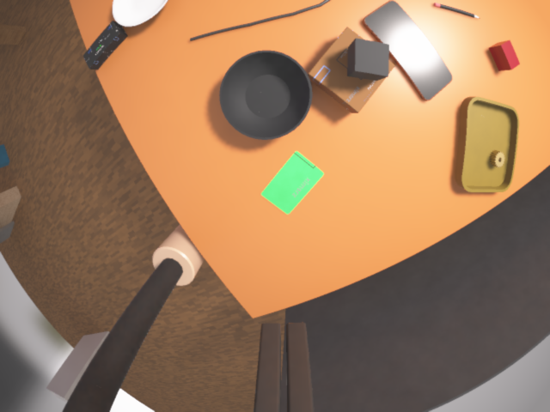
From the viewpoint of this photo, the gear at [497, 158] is 28.5 cm away.
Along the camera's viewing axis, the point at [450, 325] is 34.7 cm out.
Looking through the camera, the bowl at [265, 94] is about 30.6 cm away.
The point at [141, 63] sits 29.6 cm from the camera.
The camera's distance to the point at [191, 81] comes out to 30.7 cm.
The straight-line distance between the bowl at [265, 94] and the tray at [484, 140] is 37.9 cm.
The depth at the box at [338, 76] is 26.0 cm.
